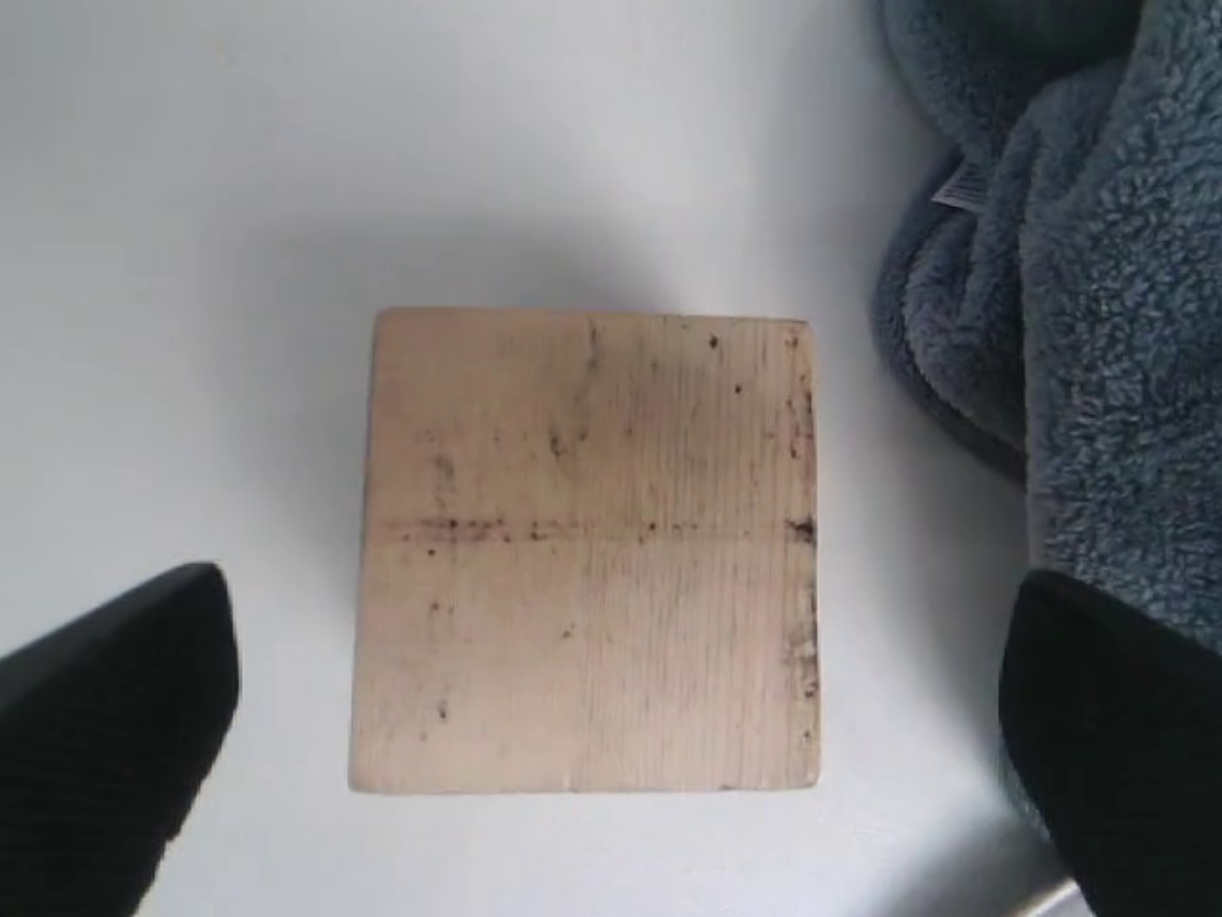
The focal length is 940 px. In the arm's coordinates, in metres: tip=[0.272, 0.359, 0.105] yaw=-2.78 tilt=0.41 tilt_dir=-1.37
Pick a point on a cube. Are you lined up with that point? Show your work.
Cube: pixel (587, 551)
Where the gripper would land: (598, 634)
Offset right in the picture ~ -0.002 m
Offset up in the picture ~ 0.014 m
Picture right, in the arm's axes = (cos(yaw), sin(yaw)) = (cos(-2.78), sin(-2.78)) = (-0.935, -0.354)
Picture up, in the arm's axes = (-sin(yaw), cos(yaw)) = (0.354, -0.935)
Move = offset right * picture right + offset up * picture up = -0.002 * (-0.935, -0.354) + 0.014 * (0.354, -0.935) = (0.007, -0.012) m
New position = tip + move = (0.272, 0.359) + (0.007, -0.012) = (0.279, 0.347) m
Distance to move = sqrt(0.007**2 + (-0.012)**2) = 0.014 m
Lined up (within 0.02 m)? 0.014 < 0.02, so yes
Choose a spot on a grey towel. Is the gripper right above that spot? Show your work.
Grey towel: pixel (1093, 342)
Where the gripper would land: (598, 634)
Offset right in the picture ~ 0.088 m
Offset up in the picture ~ 0.052 m
Picture right, in the arm's axes = (cos(yaw), sin(yaw)) = (cos(-2.78), sin(-2.78)) = (-0.935, -0.354)
Picture up, in the arm's axes = (-sin(yaw), cos(yaw)) = (0.354, -0.935)
Move = offset right * picture right + offset up * picture up = 0.088 * (-0.935, -0.354) + 0.052 * (0.354, -0.935) = (-0.064, -0.080) m
New position = tip + move = (0.272, 0.359) + (-0.064, -0.080) = (0.208, 0.279) m
Distance to move = sqrt((-0.064)**2 + (-0.080)**2) = 0.102 m
Lined up (within 0.02 m)? 0.102 >= 0.02, so no
